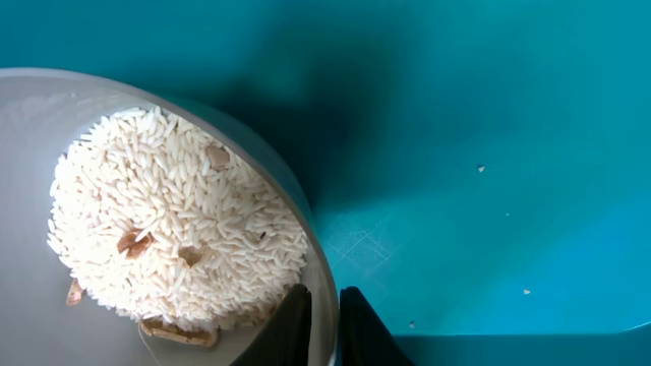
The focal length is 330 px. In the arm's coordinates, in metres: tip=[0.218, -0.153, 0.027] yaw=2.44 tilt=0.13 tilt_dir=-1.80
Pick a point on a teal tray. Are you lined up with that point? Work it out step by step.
Teal tray: at (488, 121)
Where the gripper would land: (329, 243)
Error right in the picture ~ 0.051 m
Error up in the picture ~ 0.048 m
Picture right, in the arm's axes = (cos(yaw), sin(yaw)) = (cos(2.44), sin(2.44)) = (-0.764, 0.645)
Picture up, in the arm's axes = (-sin(yaw), cos(yaw)) = (-0.645, -0.764)
Move = error right * picture right + error up * picture up = 0.051 * (-0.764, 0.645) + 0.048 * (-0.645, -0.764) = (-0.070, -0.004) m
New position = tip + move = (0.218, -0.153) + (-0.070, -0.004) = (0.148, -0.157) m
Distance to move = sqrt((-0.070)**2 + (-0.004)**2) = 0.070 m
Lined up (within 0.02 m)? 0.070 >= 0.02, so no
